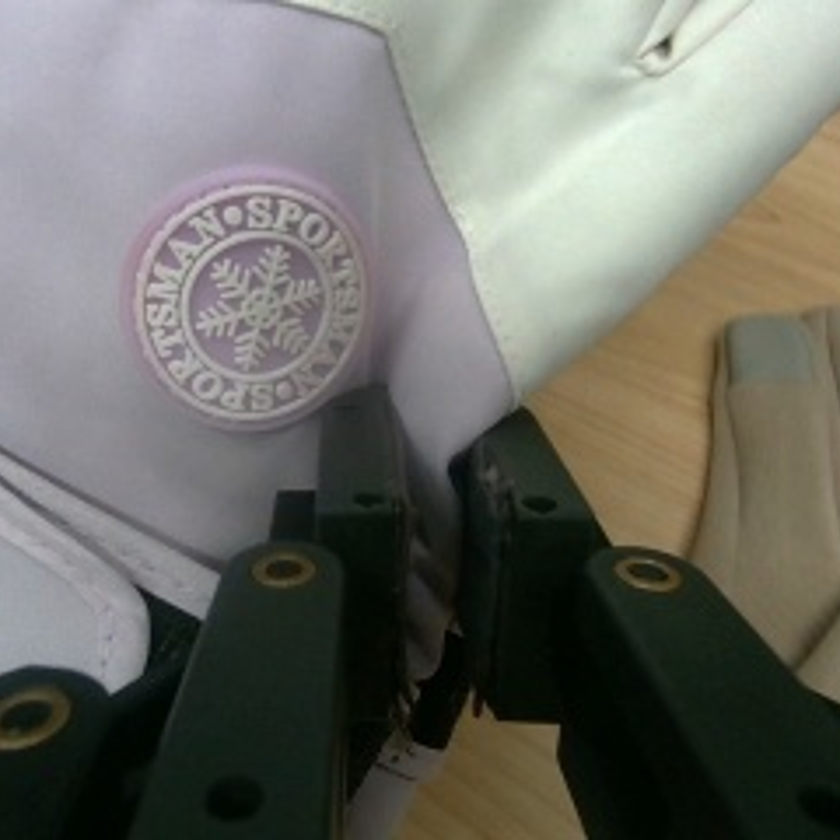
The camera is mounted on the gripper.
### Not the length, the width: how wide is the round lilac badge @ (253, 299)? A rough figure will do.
It measures about 3 cm.

